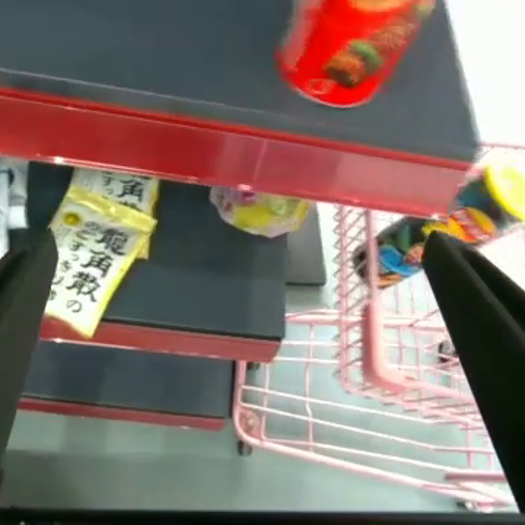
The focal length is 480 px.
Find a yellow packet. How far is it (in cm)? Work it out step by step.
Pixel: (104, 231)
Opposite edges: (52, 317), (114, 203)
Apparent span = √((114 - 52)² + (317 - 203)²) = 130 px
Real span ≈ 18.2 cm
Distance from the camera = focal length × real span / apparent span = 480 × 18.2 / 130 = 67.2 cm
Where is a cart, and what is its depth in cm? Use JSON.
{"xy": [379, 422], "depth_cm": 115.1}
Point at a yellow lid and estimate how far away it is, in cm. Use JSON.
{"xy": [515, 191], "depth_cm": 43.1}
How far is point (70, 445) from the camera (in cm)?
101.9
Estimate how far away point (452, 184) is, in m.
0.29
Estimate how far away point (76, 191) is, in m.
0.68
